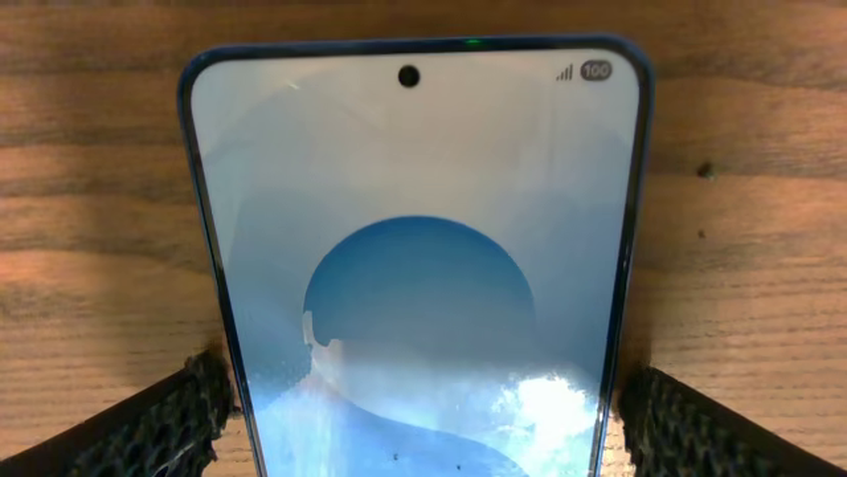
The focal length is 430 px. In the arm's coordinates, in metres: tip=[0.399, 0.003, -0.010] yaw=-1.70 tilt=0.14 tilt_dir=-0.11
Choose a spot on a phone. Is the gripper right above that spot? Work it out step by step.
Phone: pixel (418, 166)
Where the gripper would land: (422, 391)
Offset right in the picture: about 0.000 m
Offset up in the picture: about 0.050 m
Picture right, in the arm's axes = (cos(yaw), sin(yaw)) = (cos(-1.70), sin(-1.70)) = (-0.129, -0.992)
Picture up, in the arm's axes = (-sin(yaw), cos(yaw)) = (0.992, -0.129)
Move = offset right * picture right + offset up * picture up = 0.000 * (-0.129, -0.992) + 0.050 * (0.992, -0.129) = (0.050, -0.006) m
Target = tip + move = (0.399, 0.003) + (0.050, -0.006) = (0.449, -0.003) m
Length of the move = sqrt(0.050^2 + (-0.006)^2) = 0.050 m
Lined up (within 0.02 m)? 0.050 >= 0.02, so no
